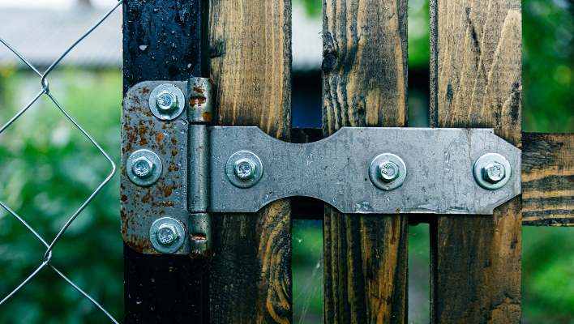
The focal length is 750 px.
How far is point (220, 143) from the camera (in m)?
0.324
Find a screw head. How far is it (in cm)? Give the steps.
Pixel: (492, 171)
Edges: (473, 171), (511, 171)
Span in pixels = 511 − 473 = 38 px
True span ≈ 1.7 cm
Depth = focal length × true span / span in pixels = 750 × 1.7 / 38 = 33.6 cm
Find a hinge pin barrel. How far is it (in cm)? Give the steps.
Pixel: (199, 164)
Edges: (197, 256), (199, 78)
Span in pixels = √((199 − 197)² + (256 − 78)²) = 178 px
True span ≈ 7.7 cm
Depth = focal length × true span / span in pixels = 750 × 7.7 / 178 = 32.4 cm
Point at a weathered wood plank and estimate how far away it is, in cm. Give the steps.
Pixel: (548, 179)
Edges: (547, 134), (548, 225)
Span in pixels = √((548 − 547)² + (225 − 134)²) = 91 px
True span ≈ 4.1 cm
Depth = focal length × true span / span in pixels = 750 × 4.1 / 91 = 33.8 cm
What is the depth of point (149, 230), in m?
0.324
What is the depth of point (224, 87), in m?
0.334
